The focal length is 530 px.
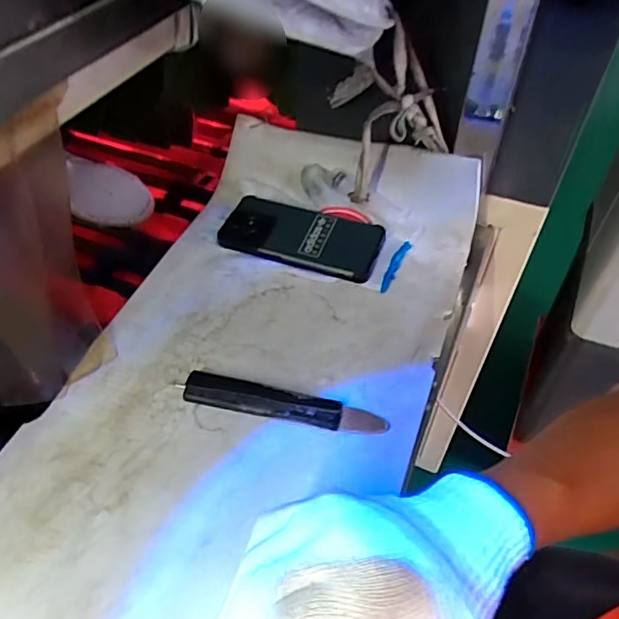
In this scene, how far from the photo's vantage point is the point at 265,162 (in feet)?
2.08

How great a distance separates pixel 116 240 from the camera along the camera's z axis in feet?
2.10

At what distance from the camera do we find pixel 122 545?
0.38 meters

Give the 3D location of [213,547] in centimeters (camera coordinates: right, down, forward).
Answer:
(-6.8, 16.9, 37.7)

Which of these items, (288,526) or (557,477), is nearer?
(288,526)

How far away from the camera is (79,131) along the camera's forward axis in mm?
757

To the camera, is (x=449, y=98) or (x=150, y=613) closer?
(x=150, y=613)

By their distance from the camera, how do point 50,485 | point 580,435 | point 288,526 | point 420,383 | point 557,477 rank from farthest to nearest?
point 420,383, point 50,485, point 580,435, point 557,477, point 288,526

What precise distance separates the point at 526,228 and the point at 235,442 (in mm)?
400

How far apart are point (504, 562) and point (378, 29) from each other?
353mm

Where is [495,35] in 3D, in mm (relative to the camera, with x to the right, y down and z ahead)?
(158, -233, 453)

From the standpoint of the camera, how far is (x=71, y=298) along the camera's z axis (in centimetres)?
45.4

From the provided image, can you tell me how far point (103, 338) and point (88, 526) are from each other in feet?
0.55

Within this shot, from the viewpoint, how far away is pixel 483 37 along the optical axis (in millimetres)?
457

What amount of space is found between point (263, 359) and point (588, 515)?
0.27m

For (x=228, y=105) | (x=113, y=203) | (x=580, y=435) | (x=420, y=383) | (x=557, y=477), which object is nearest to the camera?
(x=557, y=477)

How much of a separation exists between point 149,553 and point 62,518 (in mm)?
69

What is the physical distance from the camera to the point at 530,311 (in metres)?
1.35

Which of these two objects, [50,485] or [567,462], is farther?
[50,485]

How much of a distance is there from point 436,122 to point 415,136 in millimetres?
25

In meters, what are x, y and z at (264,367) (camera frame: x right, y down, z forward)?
(-0.040, 0.052, 0.472)

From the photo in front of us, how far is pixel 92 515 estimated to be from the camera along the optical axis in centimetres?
38.7

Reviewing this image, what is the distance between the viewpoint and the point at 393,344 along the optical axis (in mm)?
493
